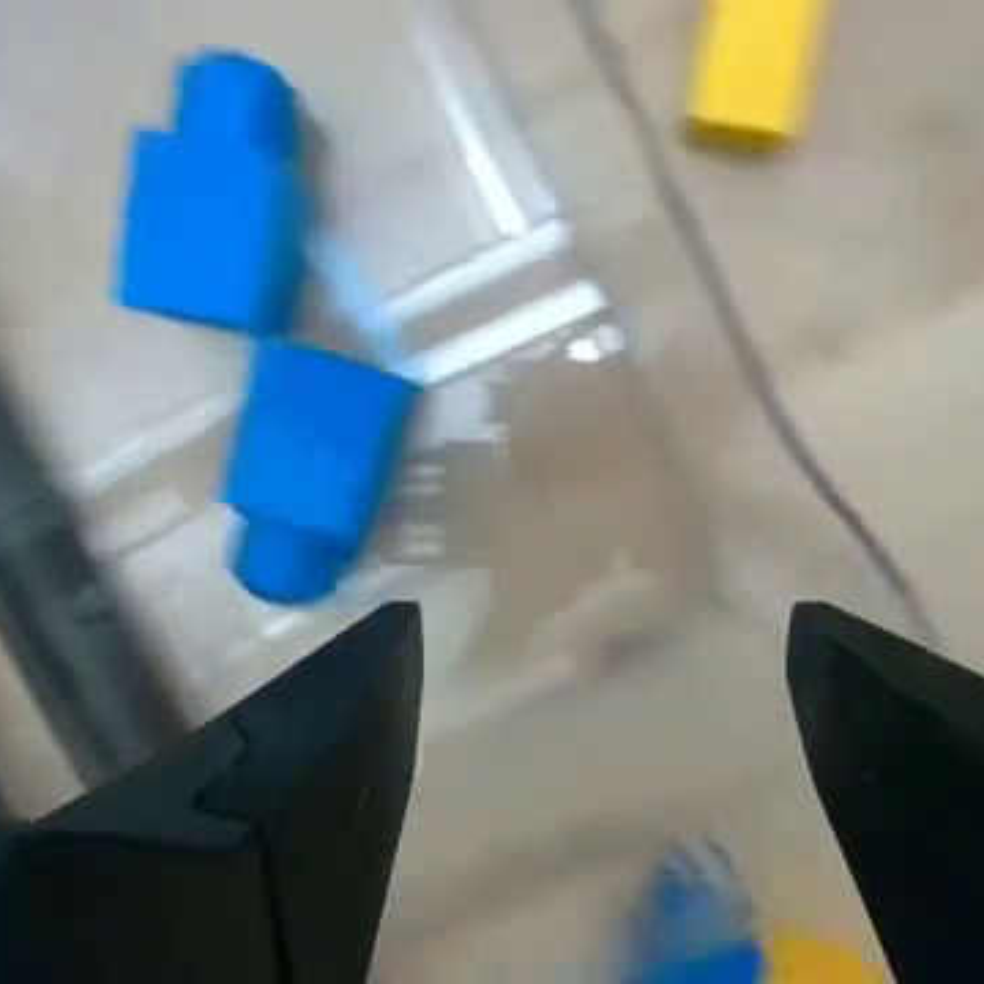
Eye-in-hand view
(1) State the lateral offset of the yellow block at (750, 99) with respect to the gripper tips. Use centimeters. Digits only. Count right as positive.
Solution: +4.3
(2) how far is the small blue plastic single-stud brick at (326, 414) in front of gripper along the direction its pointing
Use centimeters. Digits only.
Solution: 9.0
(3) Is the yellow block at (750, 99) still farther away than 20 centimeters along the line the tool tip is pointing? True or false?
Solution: false
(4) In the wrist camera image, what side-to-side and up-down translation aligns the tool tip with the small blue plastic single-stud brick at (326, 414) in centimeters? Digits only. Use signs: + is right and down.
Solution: [-5.2, -0.7]
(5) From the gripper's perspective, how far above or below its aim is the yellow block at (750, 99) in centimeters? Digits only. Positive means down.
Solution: -7.3
